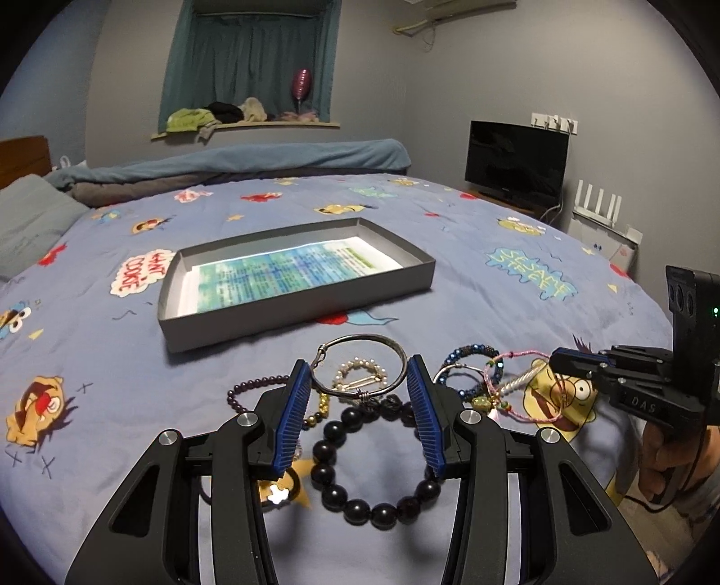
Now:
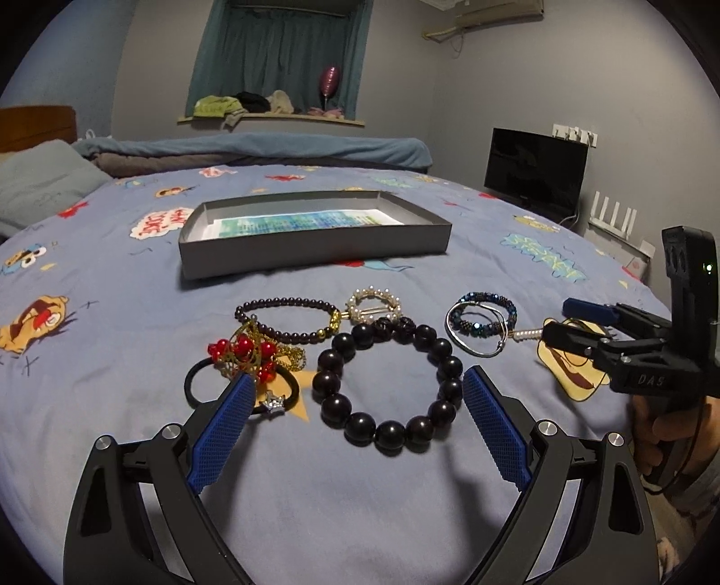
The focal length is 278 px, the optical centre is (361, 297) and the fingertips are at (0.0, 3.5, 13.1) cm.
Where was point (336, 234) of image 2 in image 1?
[317, 293]
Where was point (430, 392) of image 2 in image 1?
[417, 468]
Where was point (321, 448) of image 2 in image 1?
[325, 529]
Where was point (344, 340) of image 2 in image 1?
[334, 429]
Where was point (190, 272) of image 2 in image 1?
[175, 346]
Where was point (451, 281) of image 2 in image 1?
[436, 333]
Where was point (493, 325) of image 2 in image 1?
[479, 386]
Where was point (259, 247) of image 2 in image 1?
[241, 315]
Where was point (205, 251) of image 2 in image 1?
[186, 322]
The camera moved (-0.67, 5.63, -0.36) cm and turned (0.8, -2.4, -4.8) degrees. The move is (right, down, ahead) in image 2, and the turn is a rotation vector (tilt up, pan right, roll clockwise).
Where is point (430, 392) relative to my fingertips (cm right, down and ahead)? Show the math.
Same point in image 1: (417, 468)
Lens distortion: too large to triangulate
Depth by eye ~ 14.2 cm
Right of the camera ~ 3.8 cm
Down from the camera ~ 5.1 cm
Offset = (right, down, depth) - fingertips = (3.8, 5.1, 14.2) - (0.0, 3.5, 13.1) = (3.8, 1.6, 1.1) cm
If I closed now, would that point be between the fingertips? no
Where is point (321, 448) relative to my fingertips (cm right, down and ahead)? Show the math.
Same point in image 1: (325, 529)
Lens distortion: too large to triangulate
Depth by eye ~ 11.2 cm
Right of the camera ~ -1.8 cm
Down from the camera ~ 6.8 cm
Offset = (right, down, depth) - fingertips = (-1.8, 6.8, 11.2) - (0.0, 3.5, 13.1) = (-1.8, 3.3, -1.9) cm
If I closed now, would that point be between the fingertips? no
